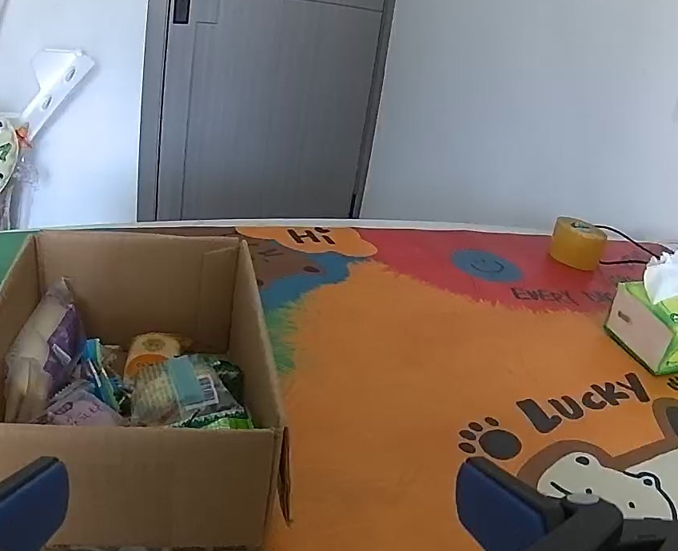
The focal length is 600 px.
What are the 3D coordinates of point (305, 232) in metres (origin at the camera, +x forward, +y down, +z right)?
(0.725, -0.053, -0.040)

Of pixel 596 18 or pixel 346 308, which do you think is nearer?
pixel 346 308

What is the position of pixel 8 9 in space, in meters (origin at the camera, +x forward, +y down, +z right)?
(1.567, -0.892, -1.030)

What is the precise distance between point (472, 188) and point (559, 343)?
1.170m

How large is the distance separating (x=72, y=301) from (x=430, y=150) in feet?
5.403

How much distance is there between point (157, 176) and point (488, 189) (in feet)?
3.762

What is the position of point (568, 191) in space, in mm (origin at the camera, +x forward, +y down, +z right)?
(1337, -204, 549)

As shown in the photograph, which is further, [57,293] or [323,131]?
[323,131]

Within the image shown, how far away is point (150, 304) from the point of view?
0.417 meters

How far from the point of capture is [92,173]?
6.326 ft

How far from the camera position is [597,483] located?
0.396 metres

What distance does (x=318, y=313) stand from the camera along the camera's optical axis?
549mm

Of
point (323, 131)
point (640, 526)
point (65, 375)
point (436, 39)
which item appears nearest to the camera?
point (640, 526)

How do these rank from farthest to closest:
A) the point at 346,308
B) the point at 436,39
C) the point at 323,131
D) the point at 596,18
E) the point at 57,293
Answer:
the point at 323,131, the point at 436,39, the point at 596,18, the point at 346,308, the point at 57,293

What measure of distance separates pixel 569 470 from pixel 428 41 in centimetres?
172.7

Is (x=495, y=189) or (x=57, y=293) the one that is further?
(x=495, y=189)

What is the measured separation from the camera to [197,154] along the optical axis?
2061mm

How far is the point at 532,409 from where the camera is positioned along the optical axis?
0.470 metres

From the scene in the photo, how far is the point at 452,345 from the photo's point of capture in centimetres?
53.9

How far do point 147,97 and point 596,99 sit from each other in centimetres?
141.0

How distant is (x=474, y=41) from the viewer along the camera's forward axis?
5.362ft

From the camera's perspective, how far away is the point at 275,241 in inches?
26.91

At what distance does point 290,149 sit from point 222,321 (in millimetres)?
1825
